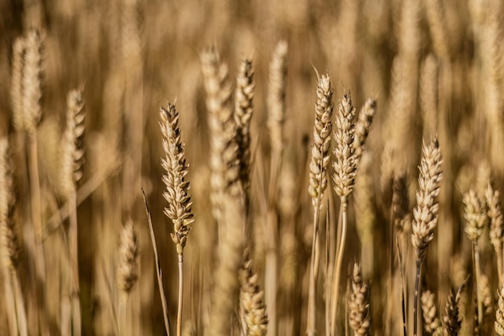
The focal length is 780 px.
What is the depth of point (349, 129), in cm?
40.4
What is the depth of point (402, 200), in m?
0.468
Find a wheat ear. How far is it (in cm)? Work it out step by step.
Position in the image: (221, 131)
Endpoints: (212, 47), (219, 228)
Size in the image = √((219 − 212)² + (228 − 47)²) = 181 px
Real size ≈ 9.0 cm
Distance from the camera = focal length × real size / size in the image = 780 × 9.0 / 181 = 38.8 cm
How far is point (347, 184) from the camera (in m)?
0.412
